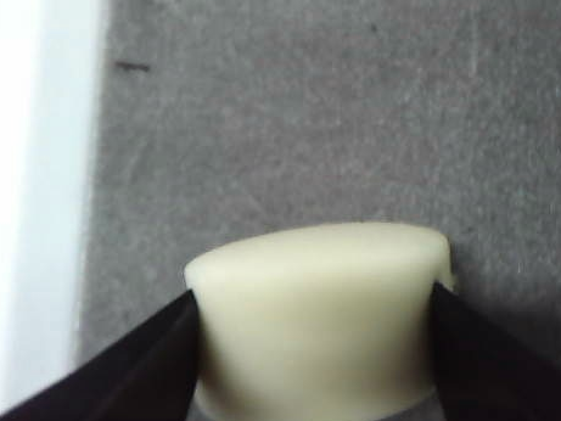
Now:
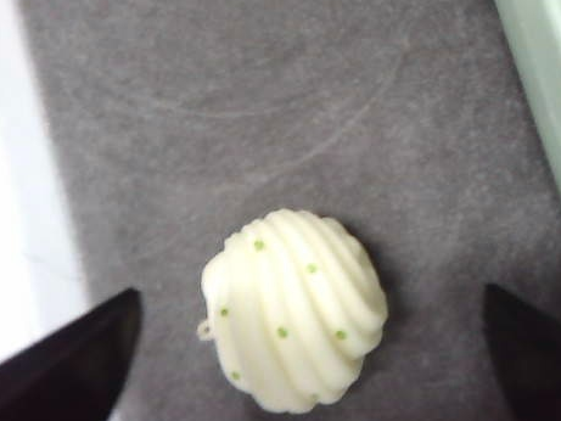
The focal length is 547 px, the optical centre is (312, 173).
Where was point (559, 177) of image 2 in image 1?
out of view
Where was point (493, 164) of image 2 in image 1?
out of view
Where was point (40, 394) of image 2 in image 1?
on the gripper
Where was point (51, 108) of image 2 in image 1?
[88, 327]
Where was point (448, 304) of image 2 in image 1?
out of view
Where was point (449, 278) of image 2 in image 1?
out of view
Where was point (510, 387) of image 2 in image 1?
on the gripper
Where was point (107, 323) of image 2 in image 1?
on the gripper
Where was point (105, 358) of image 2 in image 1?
on the gripper
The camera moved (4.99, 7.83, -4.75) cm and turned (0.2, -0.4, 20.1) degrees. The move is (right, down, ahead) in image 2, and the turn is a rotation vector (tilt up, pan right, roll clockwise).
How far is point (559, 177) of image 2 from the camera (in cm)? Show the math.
Same point in image 1: out of view, so can't triangulate
Estimated depth ≈ 15.8 cm
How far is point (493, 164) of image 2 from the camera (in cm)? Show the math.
Same point in image 1: out of view, so can't triangulate
Estimated depth ≈ 18.8 cm
